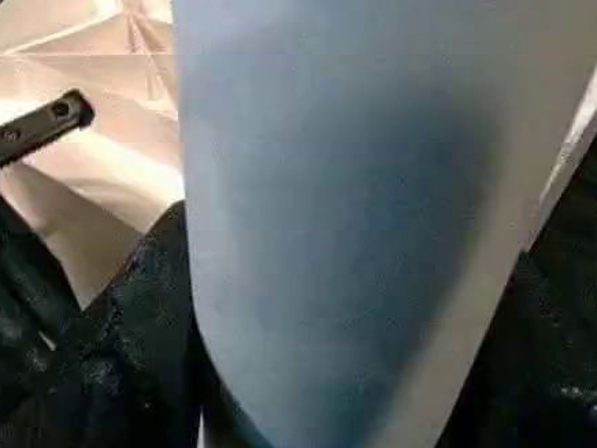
Q: How far does the point at [158, 252] lie from the point of view of this shot?
A) 78mm
B) 139mm
C) 43mm
A: A) 78mm
Q: How far does the point at [456, 324] lie from the point of view of this shot?
A) 64mm
B) 44mm
A: A) 64mm
Q: How far does the pale tube leg @ [386, 130] lie from the point of view of this shot?
A) 49mm
B) 24mm
A: A) 49mm
Q: How far does the point at [289, 384] lie from the point of view of this shot?
A) 31mm
B) 301mm
C) 66mm
D) 141mm
A: C) 66mm
